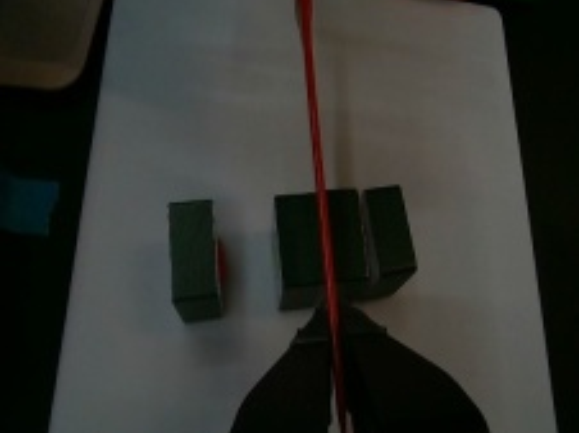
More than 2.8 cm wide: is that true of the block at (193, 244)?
No
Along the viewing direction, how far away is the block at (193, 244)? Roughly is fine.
17 cm
